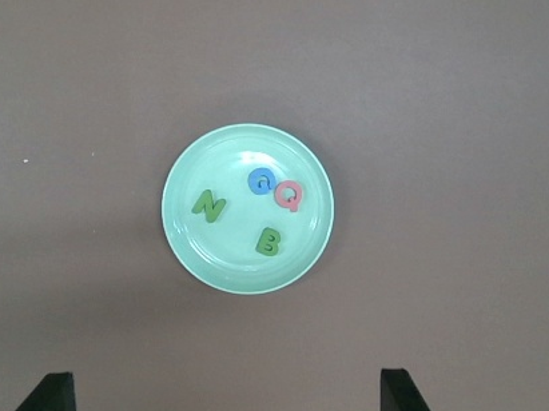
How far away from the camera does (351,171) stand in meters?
0.61

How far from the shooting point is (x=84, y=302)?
62.8 centimetres

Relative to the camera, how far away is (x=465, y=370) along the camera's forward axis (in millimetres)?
640

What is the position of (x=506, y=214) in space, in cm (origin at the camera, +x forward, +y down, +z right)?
(62.2, 1.0, 27.7)

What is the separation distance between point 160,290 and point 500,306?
16.20 inches

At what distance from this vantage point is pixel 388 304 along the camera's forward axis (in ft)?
2.07

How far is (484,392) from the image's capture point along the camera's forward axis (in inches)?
25.32

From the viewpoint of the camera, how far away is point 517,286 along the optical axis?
0.63 metres

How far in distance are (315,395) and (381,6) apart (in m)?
0.47

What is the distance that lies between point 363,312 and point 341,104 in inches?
9.91

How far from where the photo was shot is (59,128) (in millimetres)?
605

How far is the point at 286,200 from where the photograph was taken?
2.009 ft

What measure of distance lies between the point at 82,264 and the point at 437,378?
0.46 m

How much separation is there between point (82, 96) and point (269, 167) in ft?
0.78

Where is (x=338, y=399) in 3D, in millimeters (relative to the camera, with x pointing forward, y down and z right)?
(643, 239, 79)

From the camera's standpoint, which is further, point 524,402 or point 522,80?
point 524,402

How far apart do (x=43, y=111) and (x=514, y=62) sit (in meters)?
0.56

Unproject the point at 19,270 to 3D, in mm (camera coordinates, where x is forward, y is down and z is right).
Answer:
(623, 79, -311)

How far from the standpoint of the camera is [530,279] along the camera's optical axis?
63.0 cm
